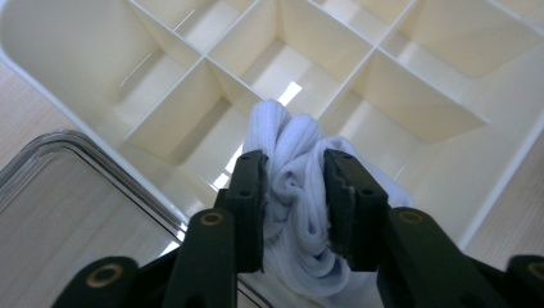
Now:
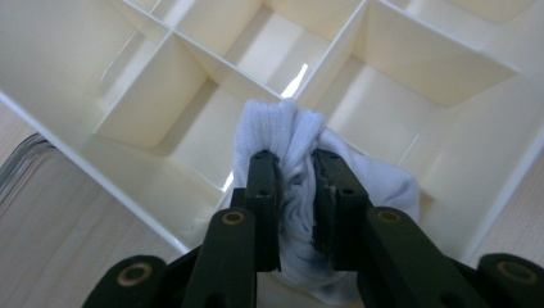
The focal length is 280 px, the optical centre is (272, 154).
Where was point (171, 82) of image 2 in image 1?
[193, 99]
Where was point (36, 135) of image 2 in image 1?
[48, 134]
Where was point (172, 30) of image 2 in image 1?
[204, 55]
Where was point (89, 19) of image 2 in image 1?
[119, 33]
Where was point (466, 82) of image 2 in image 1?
[447, 125]
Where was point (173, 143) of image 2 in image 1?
[185, 153]
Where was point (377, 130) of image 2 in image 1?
[370, 157]
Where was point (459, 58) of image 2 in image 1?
[444, 106]
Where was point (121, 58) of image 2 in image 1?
[140, 69]
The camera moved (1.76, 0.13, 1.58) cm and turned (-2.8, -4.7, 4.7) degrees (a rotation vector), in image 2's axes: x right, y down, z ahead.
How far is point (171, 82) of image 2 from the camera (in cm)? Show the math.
Same point in image 1: (193, 99)
Lens distortion: small
Without the rotation = (193, 99) rotated by (2.8, 4.7, -4.7) degrees = (212, 92)
Parallax in x = 212 - 171 = 41 px
Pixels from centre = 212 - 272 = -60 px
Depth = (focal length · move right - pixels from centre · move ahead) / parallax = (280 · 1.76 - (-60) · 1.58) / 41 = (492.8 - (-94.8)) / 41 = 587.6 / 41 = 14.3 cm
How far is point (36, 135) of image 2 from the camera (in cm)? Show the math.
Same point in image 1: (48, 134)
Lens distortion: small
Without the rotation = (48, 134) rotated by (2.8, 4.7, -4.7) degrees = (81, 138)
Parallax in x = 81 - 36 = 45 px
Pixels from centre = 81 - 272 = -191 px
Depth = (focal length · move right - pixels from centre · move ahead) / parallax = (280 · 1.76 - (-191) · 1.58) / 45 = (492.8 - (-301.78)) / 45 = 794.58 / 45 = 17.7 cm
